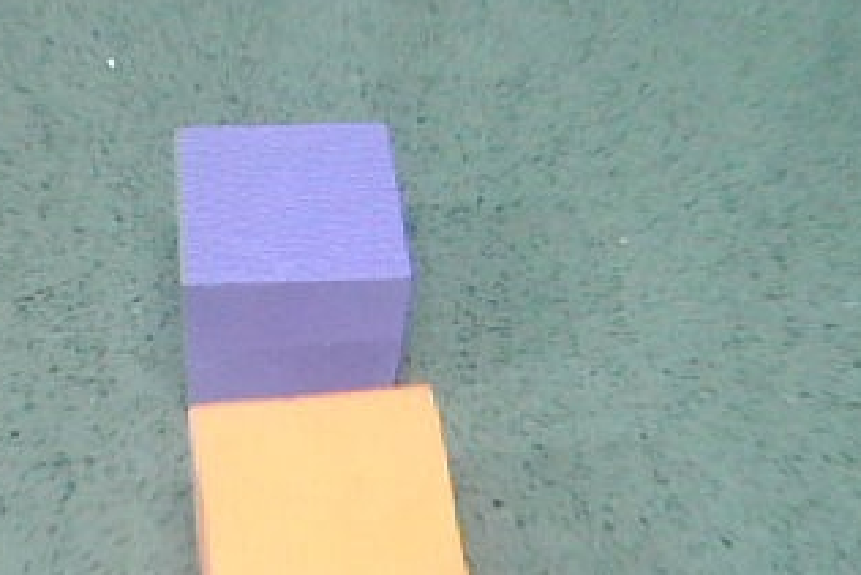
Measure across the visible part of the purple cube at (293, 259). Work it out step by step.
Real span ≈ 5.9 cm
Edges: (181, 266), (406, 252)
Span in pixels = √((406 - 181)² + (266 - 252)²) = 225 px
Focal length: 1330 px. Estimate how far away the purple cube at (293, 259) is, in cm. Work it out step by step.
Depth = focal length · real span / span in pixels = 1330 · 5.9 / 225 = 34.9 cm
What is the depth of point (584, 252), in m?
0.439
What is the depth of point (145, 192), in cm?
44.8
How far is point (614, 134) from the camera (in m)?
0.473
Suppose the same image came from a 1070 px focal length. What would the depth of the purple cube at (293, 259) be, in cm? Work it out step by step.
Depth = focal length · real span / span in pixels = 1070 · 5.9 / 225 = 28.1 cm
